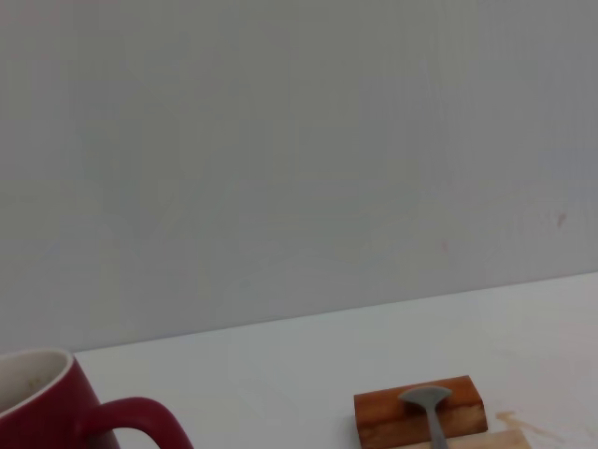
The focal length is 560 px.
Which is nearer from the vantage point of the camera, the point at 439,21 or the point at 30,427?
the point at 30,427

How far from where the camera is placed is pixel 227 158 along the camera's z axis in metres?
0.438

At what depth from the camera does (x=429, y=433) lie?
256 millimetres

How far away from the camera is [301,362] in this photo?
0.388m

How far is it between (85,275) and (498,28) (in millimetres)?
377

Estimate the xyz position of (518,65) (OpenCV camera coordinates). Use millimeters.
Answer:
(148, -112, 398)

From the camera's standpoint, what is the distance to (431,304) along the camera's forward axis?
1.456ft

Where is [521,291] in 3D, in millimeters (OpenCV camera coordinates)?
(164, 50, 431)

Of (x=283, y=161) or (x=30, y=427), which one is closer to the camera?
(x=30, y=427)

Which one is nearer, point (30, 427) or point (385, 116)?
point (30, 427)

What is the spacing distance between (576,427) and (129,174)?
0.350m

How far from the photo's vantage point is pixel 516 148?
41.6 cm

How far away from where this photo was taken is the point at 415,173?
0.429m

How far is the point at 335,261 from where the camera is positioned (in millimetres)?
458

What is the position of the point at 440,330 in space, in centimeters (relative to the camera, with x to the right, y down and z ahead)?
(9.3, 7.2, 39.2)

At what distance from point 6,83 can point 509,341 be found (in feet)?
1.332

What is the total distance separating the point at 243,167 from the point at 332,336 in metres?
0.146

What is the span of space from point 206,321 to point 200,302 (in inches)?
0.71

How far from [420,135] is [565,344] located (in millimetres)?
174

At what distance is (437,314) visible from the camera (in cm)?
42.0

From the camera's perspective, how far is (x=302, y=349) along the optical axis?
1.343 feet
